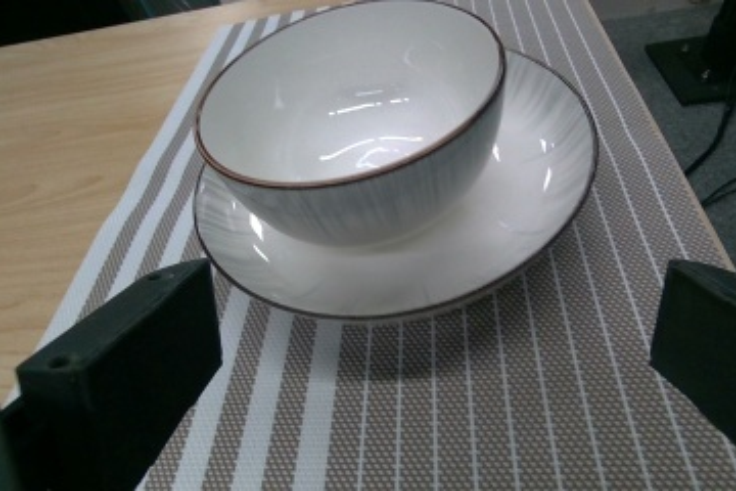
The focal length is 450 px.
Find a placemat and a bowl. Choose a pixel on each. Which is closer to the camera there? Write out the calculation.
Placemat: at (501, 393), depth: about 15.8 cm
Bowl: at (371, 64), depth: about 21.3 cm
Compare the depths: 15.8 < 21.3
Answer: placemat
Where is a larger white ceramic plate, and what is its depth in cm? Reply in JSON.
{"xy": [399, 279], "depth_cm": 18.9}
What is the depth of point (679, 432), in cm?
14.0
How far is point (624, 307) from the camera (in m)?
0.17
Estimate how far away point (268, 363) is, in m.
0.18
